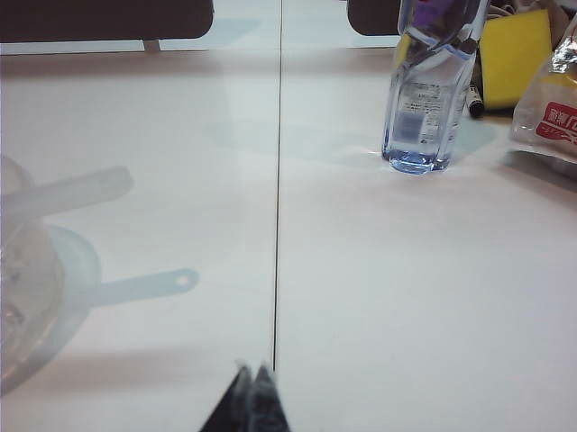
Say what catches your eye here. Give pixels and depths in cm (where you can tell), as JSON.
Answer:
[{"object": "tub", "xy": [18, 297], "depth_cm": 25.3}, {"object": "blurred shovel handle", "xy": [68, 193], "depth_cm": 34.8}, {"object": "yellow sponge", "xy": [514, 53], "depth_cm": 44.3}, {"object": "water bottle", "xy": [428, 100]}, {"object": "plastic bag", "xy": [550, 113], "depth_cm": 34.2}]

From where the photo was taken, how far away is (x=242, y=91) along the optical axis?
1.697 ft

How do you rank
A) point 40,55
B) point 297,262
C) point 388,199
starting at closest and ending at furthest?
1. point 297,262
2. point 388,199
3. point 40,55

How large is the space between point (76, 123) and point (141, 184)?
15.7 centimetres

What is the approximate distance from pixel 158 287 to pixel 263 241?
0.08 metres

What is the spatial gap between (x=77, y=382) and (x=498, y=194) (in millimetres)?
325

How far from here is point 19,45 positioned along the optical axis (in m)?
0.65

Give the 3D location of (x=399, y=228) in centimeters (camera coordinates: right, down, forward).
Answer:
(8.0, 1.0, 30.9)

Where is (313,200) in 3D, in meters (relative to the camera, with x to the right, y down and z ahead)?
(0.016, -0.012, 0.337)

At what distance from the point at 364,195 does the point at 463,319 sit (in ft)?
0.43

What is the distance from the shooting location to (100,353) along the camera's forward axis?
0.23 metres

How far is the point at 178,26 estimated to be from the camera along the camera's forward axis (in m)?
0.61

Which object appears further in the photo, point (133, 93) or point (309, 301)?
point (133, 93)

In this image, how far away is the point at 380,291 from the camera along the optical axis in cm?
26.0

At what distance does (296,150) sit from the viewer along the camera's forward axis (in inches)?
15.77

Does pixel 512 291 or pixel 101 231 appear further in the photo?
pixel 101 231

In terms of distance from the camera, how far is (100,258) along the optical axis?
0.939 ft

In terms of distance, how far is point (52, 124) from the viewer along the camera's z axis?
0.45 meters
